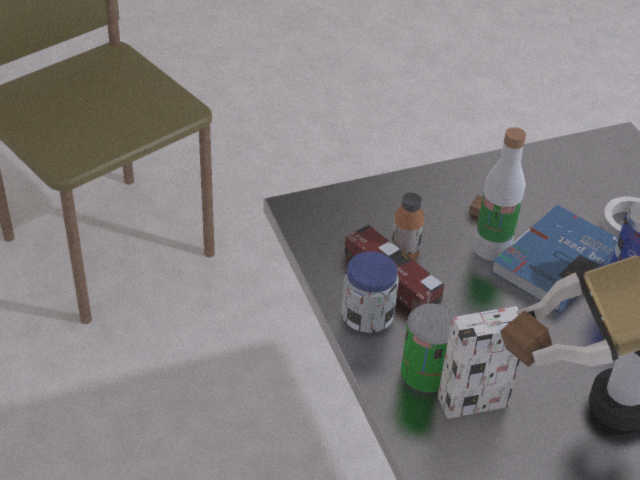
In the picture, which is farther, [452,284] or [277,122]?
[277,122]

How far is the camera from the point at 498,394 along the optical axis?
1.47 meters

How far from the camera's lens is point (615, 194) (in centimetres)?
184.2

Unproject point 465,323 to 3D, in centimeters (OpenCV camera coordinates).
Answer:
(18.7, 10.7, 138.5)

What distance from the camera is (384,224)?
5.780 ft

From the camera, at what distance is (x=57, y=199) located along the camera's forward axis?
299.9cm

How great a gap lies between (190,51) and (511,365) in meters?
2.37

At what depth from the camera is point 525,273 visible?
165.5 centimetres

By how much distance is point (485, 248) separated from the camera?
5.570 feet

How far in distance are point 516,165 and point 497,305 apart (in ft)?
0.71

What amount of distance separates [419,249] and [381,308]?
0.19 meters

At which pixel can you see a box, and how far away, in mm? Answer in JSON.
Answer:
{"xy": [477, 364], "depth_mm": 1409}

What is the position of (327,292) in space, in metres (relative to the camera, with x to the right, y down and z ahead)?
(0.011, 0.080, 1.644)

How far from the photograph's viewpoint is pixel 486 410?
4.881 feet

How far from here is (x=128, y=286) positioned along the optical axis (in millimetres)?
2766

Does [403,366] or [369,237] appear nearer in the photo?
[403,366]

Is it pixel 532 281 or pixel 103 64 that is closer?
pixel 532 281

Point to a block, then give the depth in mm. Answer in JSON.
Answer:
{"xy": [525, 337], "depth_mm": 1107}

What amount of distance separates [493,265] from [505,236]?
5.5 centimetres
